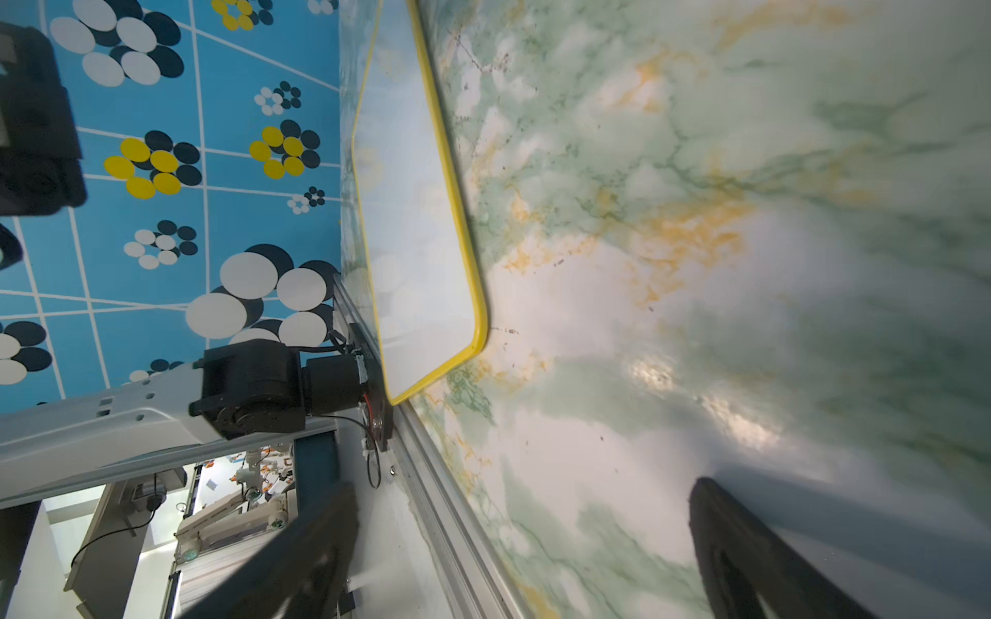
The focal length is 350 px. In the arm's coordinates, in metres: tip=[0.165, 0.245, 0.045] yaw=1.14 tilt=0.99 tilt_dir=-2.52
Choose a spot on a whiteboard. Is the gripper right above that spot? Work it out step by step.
Whiteboard: at (428, 302)
Going straight down, the gripper lands at: (611, 457)
Gap right in the picture: about -0.148 m
Gap up in the picture: about 0.046 m
Picture right, in the arm's axes = (cos(yaw), sin(yaw)) = (cos(1.14), sin(1.14)) = (0.418, 0.909)
Picture up, in the arm's axes = (-sin(yaw), cos(yaw)) = (-0.909, 0.418)
Move = gap right * picture right + gap up * picture up = -0.148 * (0.418, 0.909) + 0.046 * (-0.909, 0.418) = (-0.104, -0.115) m
New position = tip + move = (0.165, 0.245) + (-0.104, -0.115) = (0.061, 0.130) m
Distance to move = sqrt((-0.104)^2 + (-0.115)^2) = 0.155 m
Lined up (within 0.02 m)? 0.155 >= 0.02, so no
